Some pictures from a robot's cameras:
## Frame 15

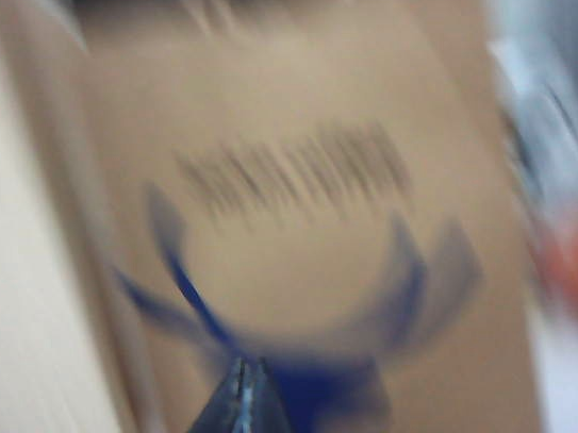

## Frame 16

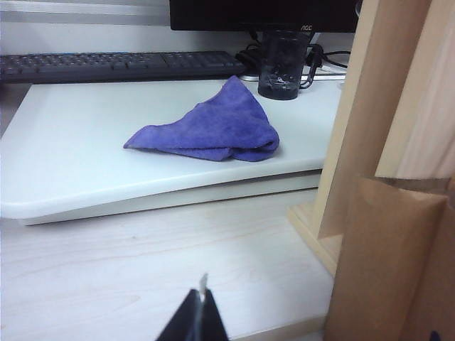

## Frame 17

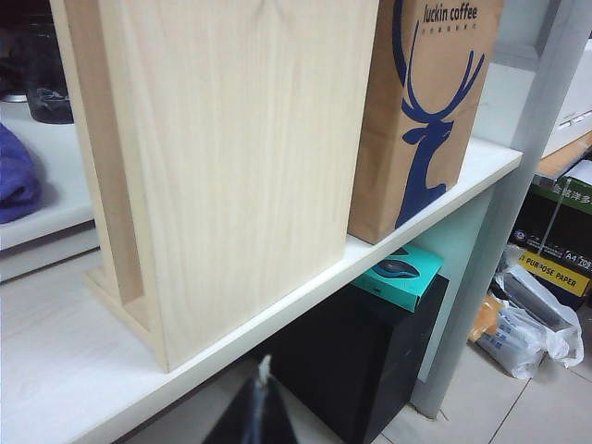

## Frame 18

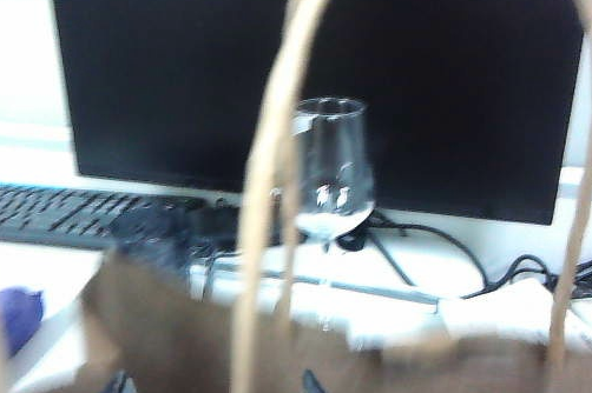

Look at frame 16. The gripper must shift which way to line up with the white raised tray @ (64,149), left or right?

Looks like left.

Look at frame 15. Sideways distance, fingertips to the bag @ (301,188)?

Estimate: 0.009 m to the right.

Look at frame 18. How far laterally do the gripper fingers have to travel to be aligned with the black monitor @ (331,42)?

I'd say 0.060 m to the right.

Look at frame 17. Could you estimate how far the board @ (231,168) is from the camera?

Roughly 0.254 m from the viewpoint.

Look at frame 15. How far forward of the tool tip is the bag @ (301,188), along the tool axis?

That'd be 0.138 m.

